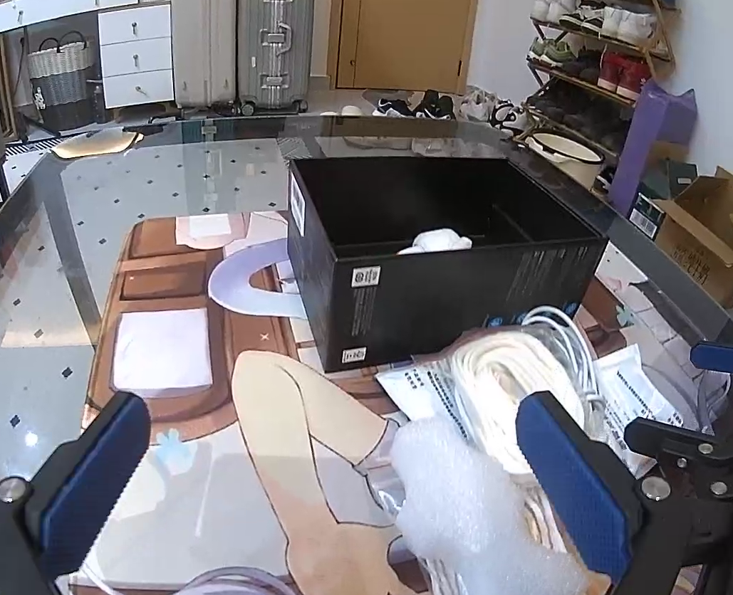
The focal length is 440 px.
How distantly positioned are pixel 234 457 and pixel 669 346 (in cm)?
31.3

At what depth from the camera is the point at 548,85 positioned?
1.807 m

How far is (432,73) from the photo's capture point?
2.525 metres

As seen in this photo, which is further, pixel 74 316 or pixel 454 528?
pixel 74 316

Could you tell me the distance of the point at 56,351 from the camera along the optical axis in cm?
21.3

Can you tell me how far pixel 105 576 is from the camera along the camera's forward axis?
0.127 metres

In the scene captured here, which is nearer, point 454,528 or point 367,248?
point 454,528

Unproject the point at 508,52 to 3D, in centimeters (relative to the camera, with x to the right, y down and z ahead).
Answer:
(85.3, -140.4, 216.9)

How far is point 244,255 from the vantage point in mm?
306

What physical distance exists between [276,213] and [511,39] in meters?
2.435

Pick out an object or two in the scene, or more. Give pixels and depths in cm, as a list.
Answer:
- black box (451, 293): 22.3 cm

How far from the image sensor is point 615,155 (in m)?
1.388

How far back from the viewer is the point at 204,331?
24.4 centimetres

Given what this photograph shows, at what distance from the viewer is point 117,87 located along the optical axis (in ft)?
5.268

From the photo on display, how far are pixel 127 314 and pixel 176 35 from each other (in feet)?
6.109

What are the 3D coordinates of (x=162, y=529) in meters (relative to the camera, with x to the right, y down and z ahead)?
(-0.083, 0.100, 0.151)

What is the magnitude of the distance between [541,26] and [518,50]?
1.234ft
